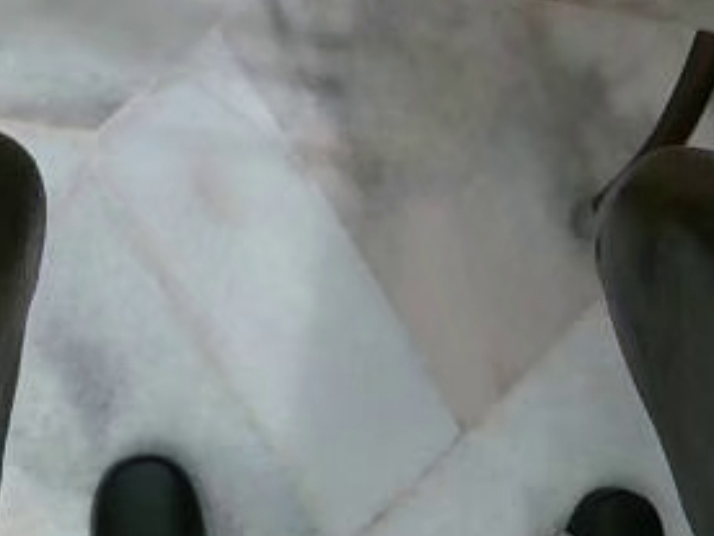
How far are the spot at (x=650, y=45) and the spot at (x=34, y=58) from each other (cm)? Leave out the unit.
43.9
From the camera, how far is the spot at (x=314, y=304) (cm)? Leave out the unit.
69.1
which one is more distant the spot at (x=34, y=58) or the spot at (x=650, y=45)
spot at (x=650, y=45)
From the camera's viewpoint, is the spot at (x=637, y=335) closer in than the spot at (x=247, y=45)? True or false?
True.
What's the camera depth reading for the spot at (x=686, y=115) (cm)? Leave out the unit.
62.6
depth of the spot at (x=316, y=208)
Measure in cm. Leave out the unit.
69.7
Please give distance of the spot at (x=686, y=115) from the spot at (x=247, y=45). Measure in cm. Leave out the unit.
28.2
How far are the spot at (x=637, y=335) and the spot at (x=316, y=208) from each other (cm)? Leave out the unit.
59.9
